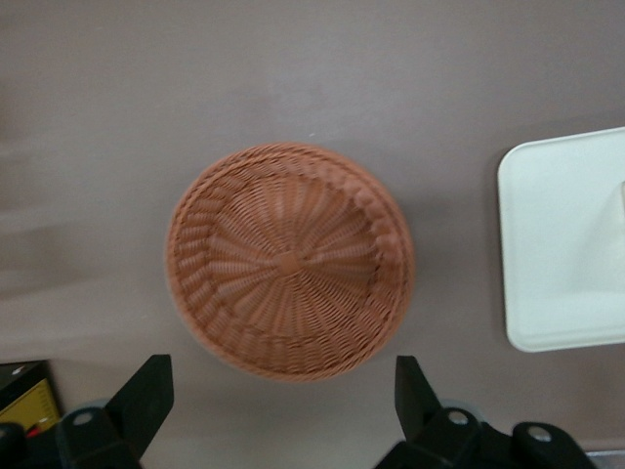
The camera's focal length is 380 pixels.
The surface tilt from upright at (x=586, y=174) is 90°.
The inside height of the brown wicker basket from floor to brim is 4.7 cm.
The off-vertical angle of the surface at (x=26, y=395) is 3°.
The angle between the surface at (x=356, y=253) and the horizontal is 4°.
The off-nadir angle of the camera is 14°.
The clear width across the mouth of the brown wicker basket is 27.5 cm.
